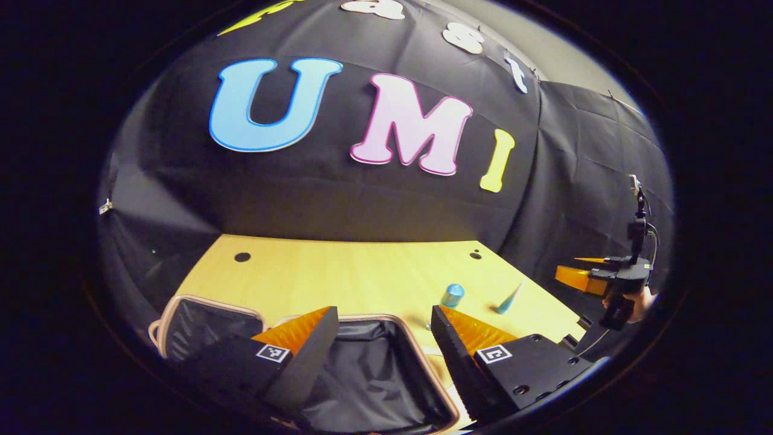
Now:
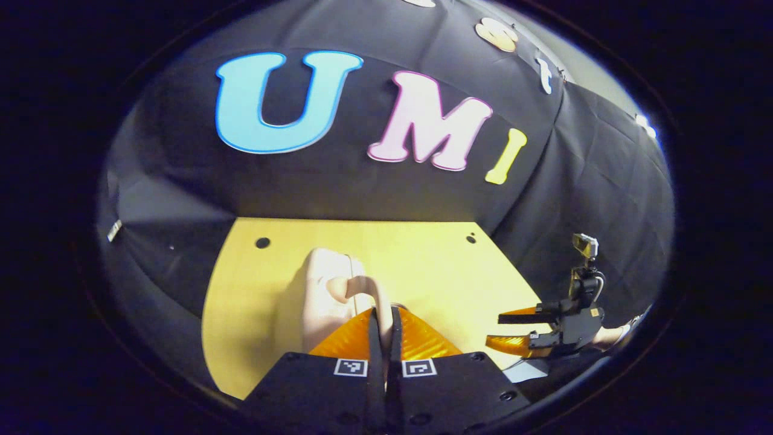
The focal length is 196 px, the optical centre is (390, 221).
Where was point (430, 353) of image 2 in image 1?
on the gripper
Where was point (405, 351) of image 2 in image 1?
on the gripper
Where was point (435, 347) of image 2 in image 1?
on the gripper
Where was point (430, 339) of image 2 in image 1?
on the gripper
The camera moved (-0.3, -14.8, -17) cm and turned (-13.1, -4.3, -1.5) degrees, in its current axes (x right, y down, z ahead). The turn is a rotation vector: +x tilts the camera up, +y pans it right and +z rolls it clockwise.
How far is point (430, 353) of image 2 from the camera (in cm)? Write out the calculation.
In image 1: it moves with the camera, so can't triangulate
Depth ≈ 7.3 cm
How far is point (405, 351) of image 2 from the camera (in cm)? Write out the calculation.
In image 1: it moves with the camera, so can't triangulate
Depth ≈ 7.7 cm
